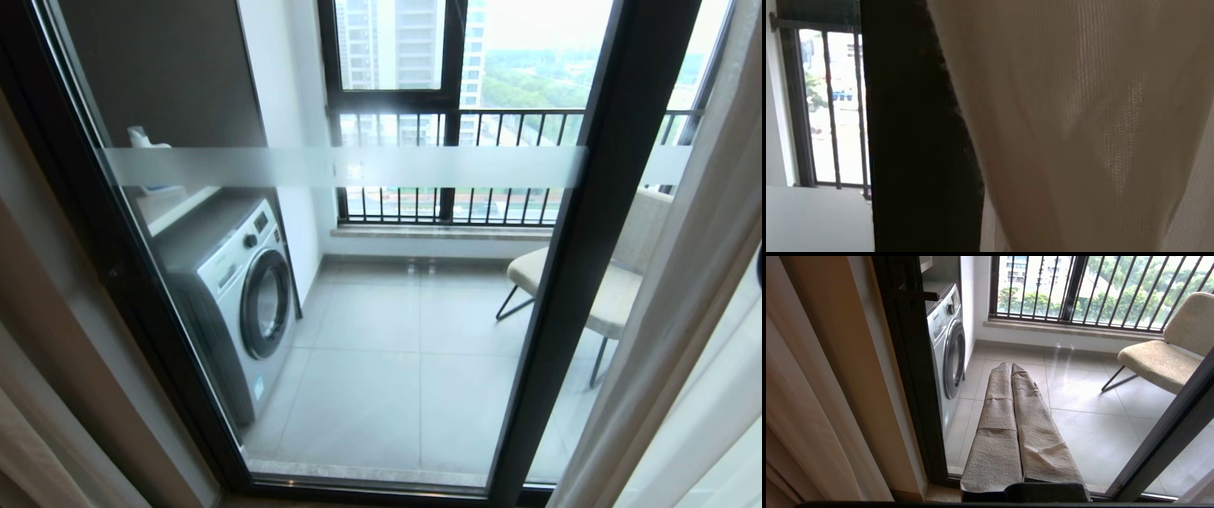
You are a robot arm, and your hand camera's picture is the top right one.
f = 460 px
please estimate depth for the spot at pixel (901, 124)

30.1 cm

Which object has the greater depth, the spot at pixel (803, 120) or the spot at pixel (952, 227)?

the spot at pixel (803, 120)

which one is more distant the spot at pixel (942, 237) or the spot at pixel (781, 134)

the spot at pixel (781, 134)

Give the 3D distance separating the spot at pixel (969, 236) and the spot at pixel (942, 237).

2.1 cm

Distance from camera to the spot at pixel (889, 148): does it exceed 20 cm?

yes

